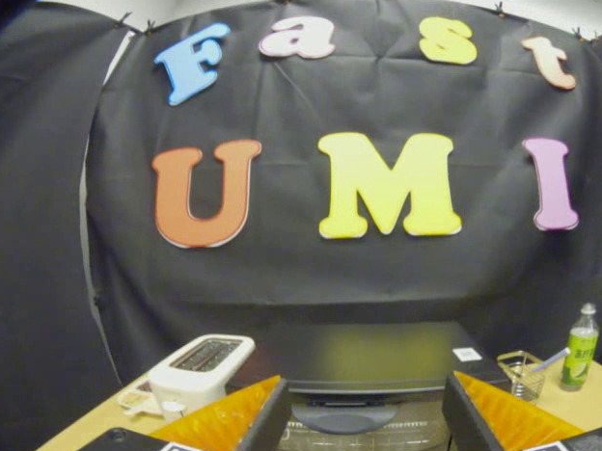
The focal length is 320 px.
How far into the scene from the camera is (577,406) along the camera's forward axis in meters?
0.292

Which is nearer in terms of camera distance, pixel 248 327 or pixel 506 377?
pixel 506 377

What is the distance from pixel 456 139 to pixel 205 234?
2.315ft

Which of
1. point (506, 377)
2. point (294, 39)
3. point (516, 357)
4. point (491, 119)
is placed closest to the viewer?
point (506, 377)

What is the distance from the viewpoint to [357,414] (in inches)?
10.03

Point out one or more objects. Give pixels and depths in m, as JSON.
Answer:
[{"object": "white slot toaster", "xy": [200, 373], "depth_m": 0.379}, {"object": "green bottle", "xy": [581, 349], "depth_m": 0.345}, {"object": "dark toaster oven", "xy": [364, 390], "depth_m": 0.269}]

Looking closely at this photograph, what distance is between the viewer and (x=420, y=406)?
0.849 feet

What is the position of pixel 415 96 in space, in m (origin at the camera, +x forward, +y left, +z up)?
(0.778, -0.293, 0.427)

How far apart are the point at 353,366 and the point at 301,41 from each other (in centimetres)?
101.6

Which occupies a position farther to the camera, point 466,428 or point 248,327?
point 248,327

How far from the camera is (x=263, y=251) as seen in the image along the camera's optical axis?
0.740 m

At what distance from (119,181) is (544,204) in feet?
3.871

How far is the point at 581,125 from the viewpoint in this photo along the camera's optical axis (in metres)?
0.640

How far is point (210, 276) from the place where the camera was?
74.7 centimetres

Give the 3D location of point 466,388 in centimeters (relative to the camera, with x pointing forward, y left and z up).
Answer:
(10.3, -6.8, -7.9)

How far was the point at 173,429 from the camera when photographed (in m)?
0.084

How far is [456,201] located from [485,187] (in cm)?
9.6

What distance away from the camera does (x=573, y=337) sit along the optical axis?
1.215 ft
